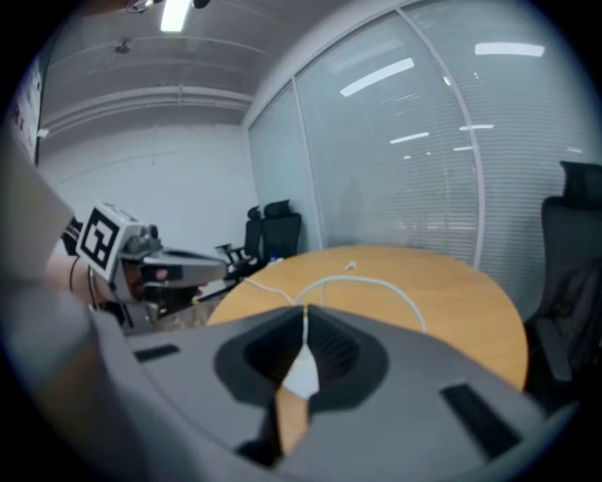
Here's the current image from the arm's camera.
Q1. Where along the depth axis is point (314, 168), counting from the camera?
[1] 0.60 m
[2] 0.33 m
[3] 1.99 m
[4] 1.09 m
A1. 4

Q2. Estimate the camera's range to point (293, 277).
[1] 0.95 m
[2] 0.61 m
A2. 2

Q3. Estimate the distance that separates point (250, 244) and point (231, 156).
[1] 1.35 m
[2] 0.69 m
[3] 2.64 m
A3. 1

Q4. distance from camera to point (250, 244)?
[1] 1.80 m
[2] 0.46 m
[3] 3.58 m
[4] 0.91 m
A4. 1

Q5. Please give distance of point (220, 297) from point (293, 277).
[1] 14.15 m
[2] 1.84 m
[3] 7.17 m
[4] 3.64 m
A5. 2

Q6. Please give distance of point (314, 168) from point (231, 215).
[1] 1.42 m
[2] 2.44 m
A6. 1

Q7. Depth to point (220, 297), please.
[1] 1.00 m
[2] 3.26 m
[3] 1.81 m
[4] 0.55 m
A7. 3

